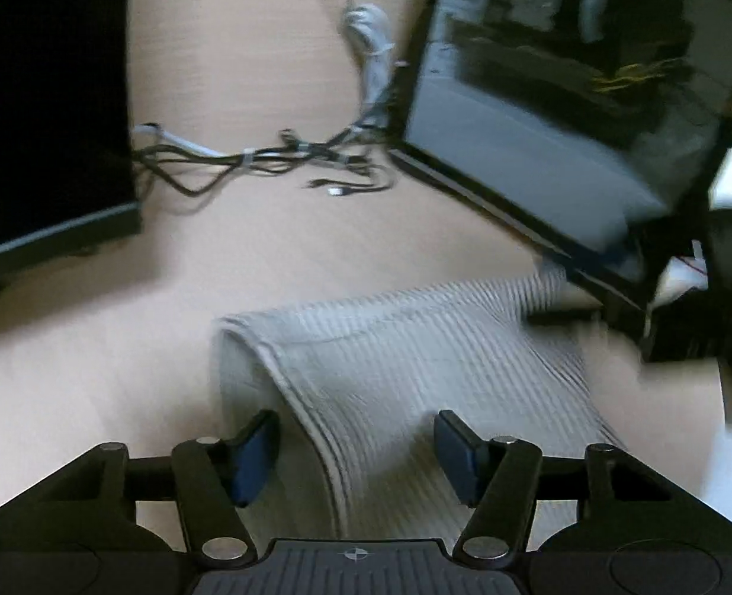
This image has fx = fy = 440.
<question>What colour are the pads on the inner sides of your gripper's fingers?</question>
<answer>Dark blue</answer>
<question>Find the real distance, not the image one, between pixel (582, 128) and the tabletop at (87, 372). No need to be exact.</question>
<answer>Approximately 0.44 m.</answer>
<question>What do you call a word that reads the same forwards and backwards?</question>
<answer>A palindrome</answer>
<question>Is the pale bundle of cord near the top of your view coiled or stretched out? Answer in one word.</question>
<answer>Coiled</answer>
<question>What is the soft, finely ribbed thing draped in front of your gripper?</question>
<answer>It is a piece of grey ribbed fabric.</answer>
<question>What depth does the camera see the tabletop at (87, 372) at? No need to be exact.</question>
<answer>About 0.23 m.</answer>
